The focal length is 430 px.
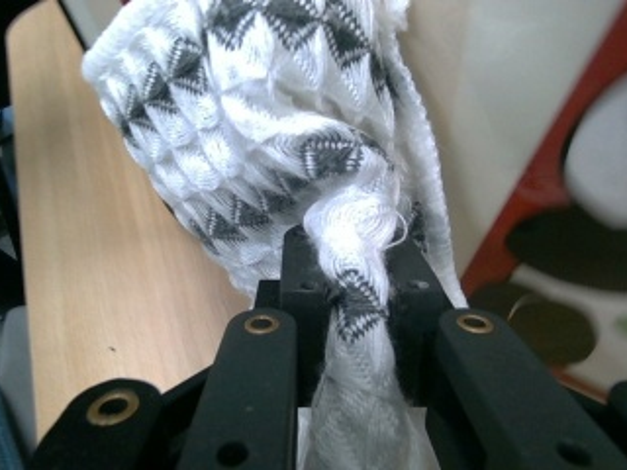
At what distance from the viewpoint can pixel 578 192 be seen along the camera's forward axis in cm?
9.6

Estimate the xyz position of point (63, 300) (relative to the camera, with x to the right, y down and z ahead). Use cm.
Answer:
(-14.5, 3.8, 24.3)

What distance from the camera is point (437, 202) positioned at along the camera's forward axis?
0.08 meters

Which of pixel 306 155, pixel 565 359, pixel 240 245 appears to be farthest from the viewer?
pixel 565 359

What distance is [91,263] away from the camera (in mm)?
249

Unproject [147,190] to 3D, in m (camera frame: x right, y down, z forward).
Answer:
(-0.101, -0.027, 0.260)

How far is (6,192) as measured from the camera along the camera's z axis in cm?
34.4

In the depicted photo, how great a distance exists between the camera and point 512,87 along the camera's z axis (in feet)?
0.28

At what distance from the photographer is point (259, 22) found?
0.07m

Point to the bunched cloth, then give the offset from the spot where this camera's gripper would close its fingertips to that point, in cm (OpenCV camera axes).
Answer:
(269,118), offset (-1.5, -2.8, -3.6)

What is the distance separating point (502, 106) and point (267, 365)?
0.07 metres

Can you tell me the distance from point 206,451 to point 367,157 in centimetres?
5.3

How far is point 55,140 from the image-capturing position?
0.30 metres

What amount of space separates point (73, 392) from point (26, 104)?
0.24m

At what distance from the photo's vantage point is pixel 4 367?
247 mm

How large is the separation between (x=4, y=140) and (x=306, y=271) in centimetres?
160.0

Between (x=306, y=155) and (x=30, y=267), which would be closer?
(x=306, y=155)

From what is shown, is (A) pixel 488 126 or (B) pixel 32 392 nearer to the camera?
(A) pixel 488 126
